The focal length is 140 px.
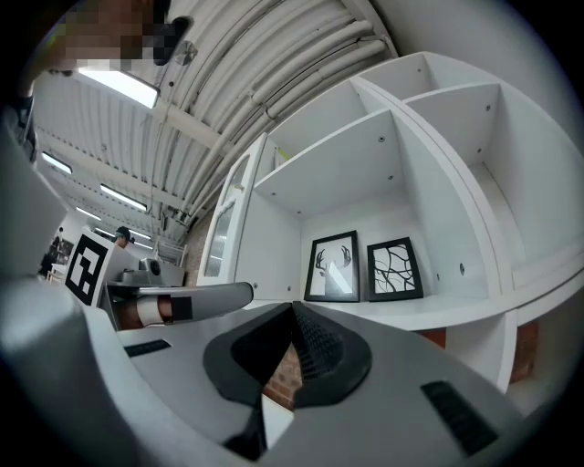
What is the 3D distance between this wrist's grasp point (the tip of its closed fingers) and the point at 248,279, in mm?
238

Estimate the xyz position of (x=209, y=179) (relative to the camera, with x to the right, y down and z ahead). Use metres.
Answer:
(-1.153, -0.739, 1.680)

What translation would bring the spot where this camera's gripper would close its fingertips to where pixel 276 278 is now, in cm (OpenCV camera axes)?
(-4.0, 7.9, 27.3)

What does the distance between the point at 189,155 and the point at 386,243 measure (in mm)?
2484

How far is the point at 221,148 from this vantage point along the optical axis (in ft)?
3.931

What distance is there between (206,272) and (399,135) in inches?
25.00

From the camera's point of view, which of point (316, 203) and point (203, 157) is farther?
point (203, 157)

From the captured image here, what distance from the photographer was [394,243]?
11.70 inches

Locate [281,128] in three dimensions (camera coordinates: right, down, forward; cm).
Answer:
(-4.6, -43.2, 49.2)

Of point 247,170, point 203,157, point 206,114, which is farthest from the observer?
point 203,157

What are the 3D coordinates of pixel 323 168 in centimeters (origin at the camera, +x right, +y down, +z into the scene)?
(7.5, -15.6, 31.5)

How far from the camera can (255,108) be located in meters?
0.877

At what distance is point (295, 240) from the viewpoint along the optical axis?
0.496 m

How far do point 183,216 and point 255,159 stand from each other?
3.135 metres

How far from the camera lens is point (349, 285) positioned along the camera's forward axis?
1.037 feet

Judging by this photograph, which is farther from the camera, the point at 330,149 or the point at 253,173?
the point at 253,173

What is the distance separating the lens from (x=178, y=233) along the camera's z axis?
3.370 meters

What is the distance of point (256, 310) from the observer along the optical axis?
0.093 m

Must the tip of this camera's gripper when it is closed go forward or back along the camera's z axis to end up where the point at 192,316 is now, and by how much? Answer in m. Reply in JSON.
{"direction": "back", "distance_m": 0.019}

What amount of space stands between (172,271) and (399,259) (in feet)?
8.931

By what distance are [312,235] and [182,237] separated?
4395 millimetres

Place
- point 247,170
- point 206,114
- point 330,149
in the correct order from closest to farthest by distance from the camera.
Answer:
point 330,149 < point 247,170 < point 206,114

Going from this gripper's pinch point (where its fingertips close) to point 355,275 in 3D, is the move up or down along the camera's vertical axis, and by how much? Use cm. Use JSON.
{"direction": "down", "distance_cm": 5.5}

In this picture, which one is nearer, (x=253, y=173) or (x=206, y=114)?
(x=253, y=173)

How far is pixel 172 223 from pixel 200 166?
6.938ft

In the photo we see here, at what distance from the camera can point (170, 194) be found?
232.6 cm

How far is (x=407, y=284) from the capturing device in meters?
0.225
